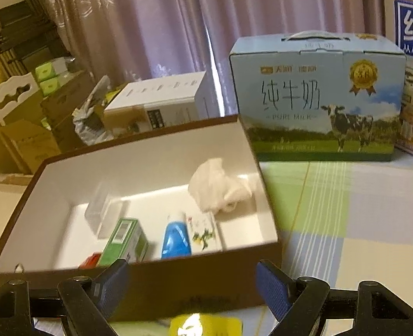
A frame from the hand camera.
Q: closest to cam between the checked counter at pixel 388,238 and the point at 30,335?
A: The point at 30,335.
Q: Compute the norm of the vector from the point at 112,172 to the checked counter at pixel 388,238. A rough figure will do.
A: 0.44 m.
Q: the depth at the point at 29,225? A rough figure will do.
A: 0.37 m.
Q: Could you estimate how far the point at 6,45 is from the camera? A rough figure will do.
A: 1.29 m.
